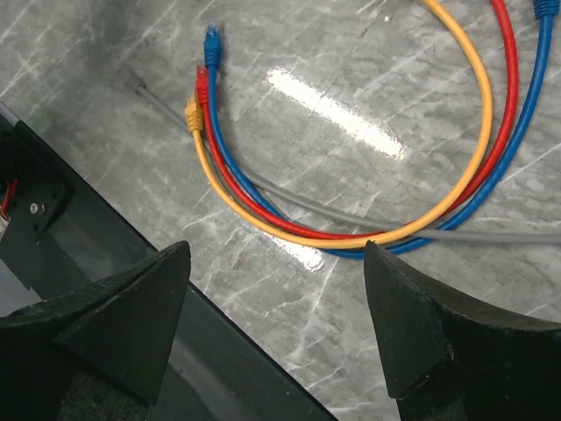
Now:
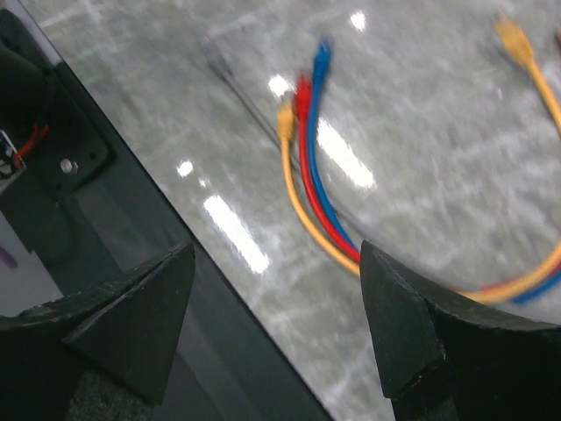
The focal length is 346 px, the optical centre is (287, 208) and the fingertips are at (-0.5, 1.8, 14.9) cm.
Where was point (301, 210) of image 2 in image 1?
[224, 192]
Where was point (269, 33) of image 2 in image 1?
[169, 39]
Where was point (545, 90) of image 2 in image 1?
[430, 1]
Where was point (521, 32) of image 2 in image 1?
out of view
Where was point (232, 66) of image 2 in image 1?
[145, 79]
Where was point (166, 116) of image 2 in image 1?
[104, 141]
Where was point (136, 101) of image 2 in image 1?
[79, 136]
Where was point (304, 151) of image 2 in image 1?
[212, 136]
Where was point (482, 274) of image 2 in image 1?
[409, 208]
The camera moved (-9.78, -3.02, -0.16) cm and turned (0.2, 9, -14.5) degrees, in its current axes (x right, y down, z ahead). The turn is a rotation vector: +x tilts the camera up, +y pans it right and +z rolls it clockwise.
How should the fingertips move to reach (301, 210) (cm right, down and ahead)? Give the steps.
In image 1: (224, 192)
Lens distortion: small
With the camera's turn undone = (224, 192) rotated by (-0.2, -9, 14.5) degrees = (173, 170)
Disparity in x = 173 - 301 = -128 px
Pixels from centre = 173 - 287 = -114 px
Depth = (focal length * move right - pixels from centre * move ahead) / disparity = (346 * (-9.78) - (-114) * (-0.16)) / (-128) = (-3383.88 - 18.24) / (-128) = -3402.12 / (-128) = 26.6 cm
Right of the camera = (x - centre x) * depth / focal length = (301 - 287) * 26.6 / 346 = 1.1 cm
Down from the camera = (y - centre y) * depth / focal length = (210 - 208) * 26.6 / 346 = 0.2 cm
From the fingertips = (right, down, depth) - fingertips = (1.1, 0.2, 26.6) - (-0.5, 1.8, 14.9) = (1.6, -1.6, 11.7) cm
Is that point where the fingertips would close? no
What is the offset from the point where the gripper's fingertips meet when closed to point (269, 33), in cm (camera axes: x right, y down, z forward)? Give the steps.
In image 1: (169, 39)
Lens distortion: small
With the camera's turn undone = (169, 39) rotated by (-0.2, -9, 14.5) degrees = (156, -2)
Disparity in x = 156 - 269 = -113 px
Pixels from centre = 156 - 287 = -131 px
Depth = (focal length * move right - pixels from centre * move ahead) / disparity = (346 * (-9.78) - (-131) * (-0.16)) / (-113) = (-3383.88 - 20.96) / (-113) = -3404.84 / (-113) = 30.1 cm
Right of the camera = (x - centre x) * depth / focal length = (269 - 287) * 30.1 / 346 = -1.6 cm
Down from the camera = (y - centre y) * depth / focal length = (33 - 208) * 30.1 / 346 = -15.2 cm
From the fingertips = (right, down, depth) - fingertips = (-1.6, -15.2, 30.1) - (-0.5, 1.8, 14.9) = (-1.1, -17.0, 15.2) cm
Is that point where the fingertips would close? no
